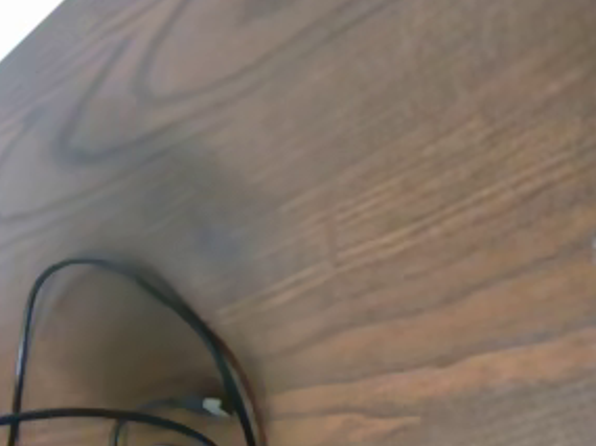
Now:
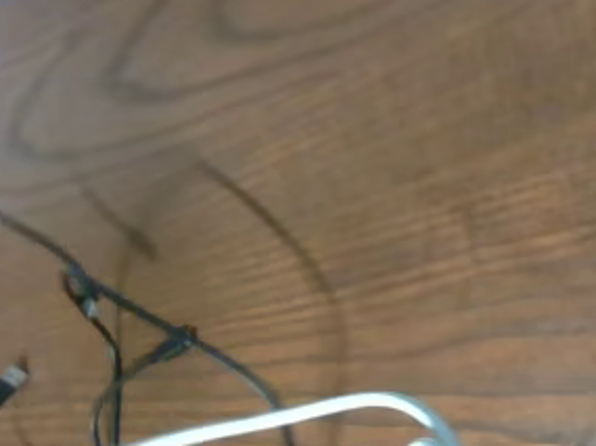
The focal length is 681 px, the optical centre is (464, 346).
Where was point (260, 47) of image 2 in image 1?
[172, 107]
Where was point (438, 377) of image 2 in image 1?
[309, 370]
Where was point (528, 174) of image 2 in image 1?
[371, 185]
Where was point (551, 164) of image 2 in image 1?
[388, 174]
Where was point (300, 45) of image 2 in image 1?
[201, 102]
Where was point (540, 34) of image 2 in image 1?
[376, 71]
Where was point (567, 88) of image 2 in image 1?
[398, 112]
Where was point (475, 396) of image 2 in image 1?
[338, 383]
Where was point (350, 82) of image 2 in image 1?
[239, 128]
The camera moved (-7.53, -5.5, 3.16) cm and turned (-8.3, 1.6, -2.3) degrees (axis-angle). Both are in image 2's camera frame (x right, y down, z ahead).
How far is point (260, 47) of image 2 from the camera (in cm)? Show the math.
Same point in image 1: (172, 107)
Lens distortion: small
Corrected for the turn = (172, 107) rotated by (8.3, -1.6, 2.3) degrees = (141, -28)
Shift in x = 141 - 260 = -119 px
Pixels from centre = 141 - 464 = -323 px
Depth = (focal length · move right - pixels from centre · move ahead) / shift = (681 · (-7.53) - (-323) · 3.16) / (-119) = (-5127.93 - (-1020.68)) / (-119) = -4107.25 / (-119) = 34.5 cm
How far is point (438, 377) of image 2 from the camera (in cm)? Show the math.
Same point in image 1: (309, 370)
Lens distortion: small
Corrected for the turn = (309, 370) rotated by (8.3, -1.6, 2.3) degrees = (289, 264)
Shift in x = 289 - 438 = -149 px
Pixels from centre = 289 - 464 = -175 px
Depth = (focal length · move right - pixels from centre · move ahead) / shift = (681 · (-7.53) - (-175) · 3.16) / (-149) = (-5127.93 - (-553)) / (-149) = -4574.93 / (-149) = 30.7 cm
